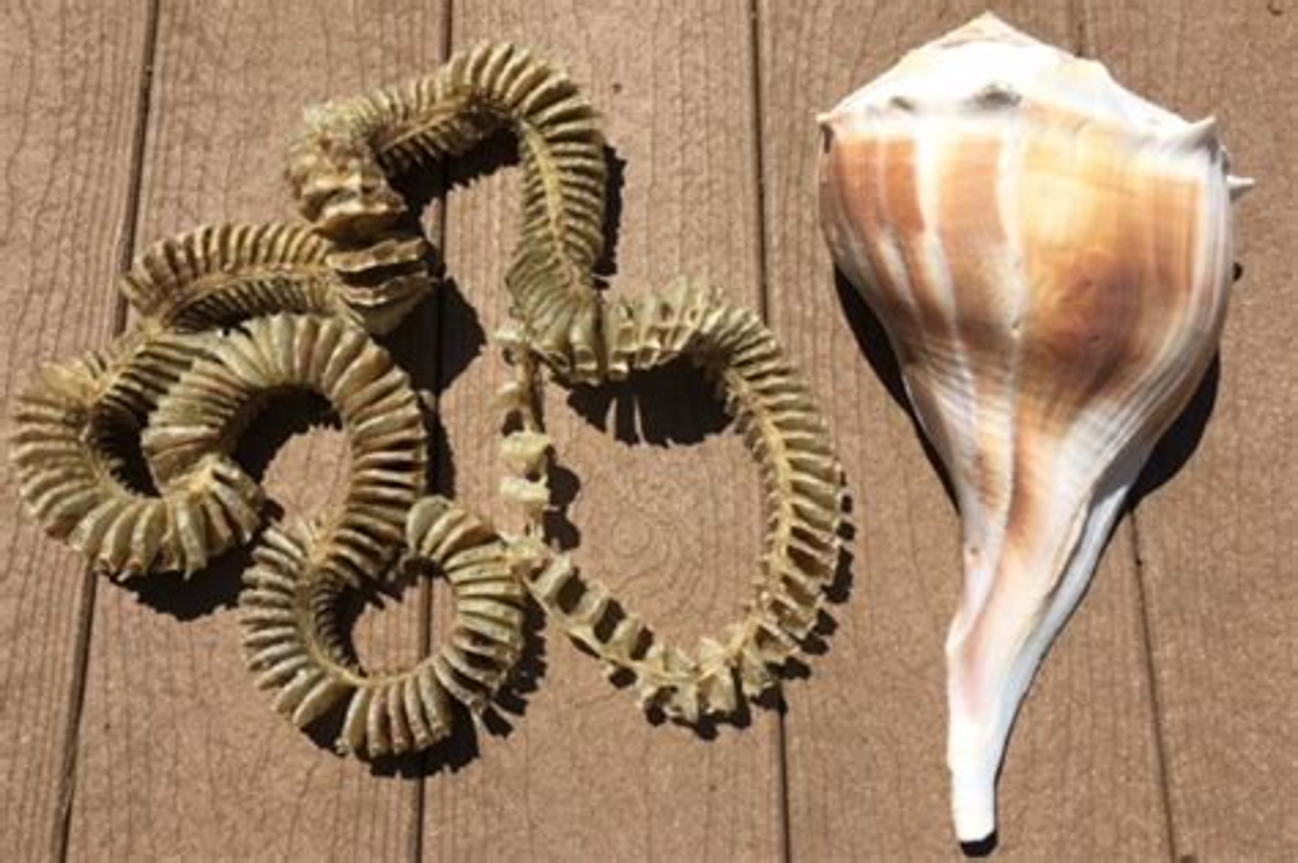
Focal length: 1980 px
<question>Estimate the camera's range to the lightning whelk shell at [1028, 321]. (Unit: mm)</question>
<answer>about 738 mm</answer>
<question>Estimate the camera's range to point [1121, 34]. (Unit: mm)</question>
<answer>about 845 mm</answer>
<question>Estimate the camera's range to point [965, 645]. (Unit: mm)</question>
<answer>about 767 mm</answer>
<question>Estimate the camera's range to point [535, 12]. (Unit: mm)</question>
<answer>about 847 mm</answer>
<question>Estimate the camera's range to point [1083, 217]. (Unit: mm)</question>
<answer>about 729 mm</answer>
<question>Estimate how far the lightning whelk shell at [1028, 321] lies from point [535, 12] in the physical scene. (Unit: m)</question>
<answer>about 0.259 m</answer>
